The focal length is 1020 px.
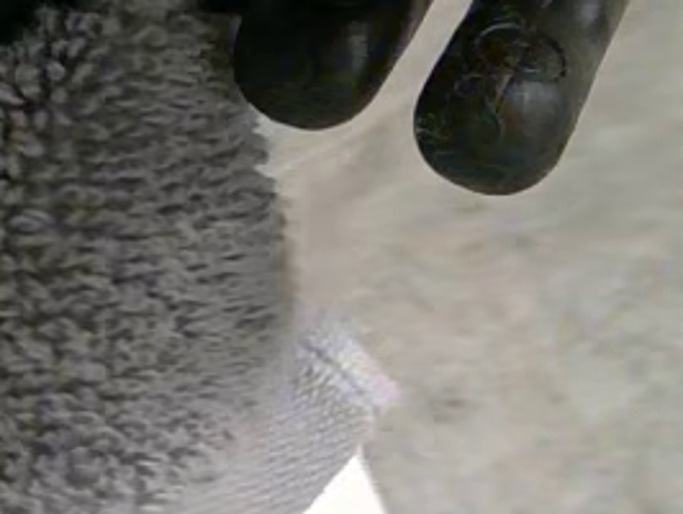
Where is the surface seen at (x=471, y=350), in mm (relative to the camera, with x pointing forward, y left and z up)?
(747, -89, -65)

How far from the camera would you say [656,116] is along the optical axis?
27.22 inches

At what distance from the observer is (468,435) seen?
2.453 feet

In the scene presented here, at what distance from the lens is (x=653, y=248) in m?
0.692

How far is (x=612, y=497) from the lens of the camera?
0.700 meters

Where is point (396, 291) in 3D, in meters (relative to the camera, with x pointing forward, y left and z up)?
(0.778, -0.039, -0.025)

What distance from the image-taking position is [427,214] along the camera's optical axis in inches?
30.17

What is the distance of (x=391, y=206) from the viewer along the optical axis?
78.0 centimetres

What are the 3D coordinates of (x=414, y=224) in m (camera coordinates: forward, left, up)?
(0.772, -0.052, 0.025)

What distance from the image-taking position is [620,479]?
69.7cm

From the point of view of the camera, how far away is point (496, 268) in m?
0.739

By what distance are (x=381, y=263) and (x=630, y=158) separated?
0.193 m

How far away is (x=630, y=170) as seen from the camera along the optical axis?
27.53 inches
